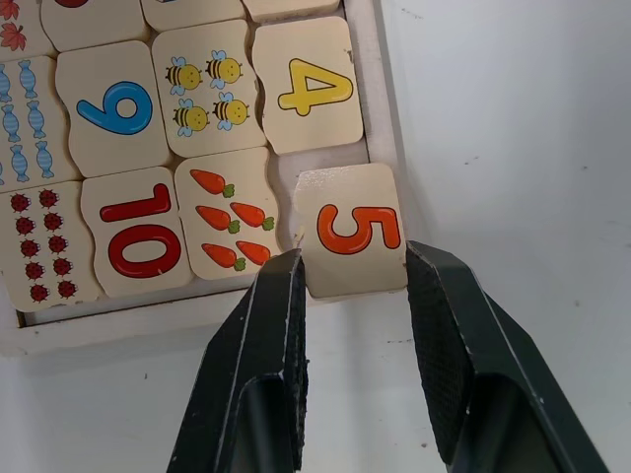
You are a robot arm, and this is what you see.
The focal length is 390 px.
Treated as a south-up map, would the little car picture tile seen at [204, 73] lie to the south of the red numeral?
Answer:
yes
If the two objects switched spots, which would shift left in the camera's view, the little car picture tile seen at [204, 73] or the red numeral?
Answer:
the red numeral
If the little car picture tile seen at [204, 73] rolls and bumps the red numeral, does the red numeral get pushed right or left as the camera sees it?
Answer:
right
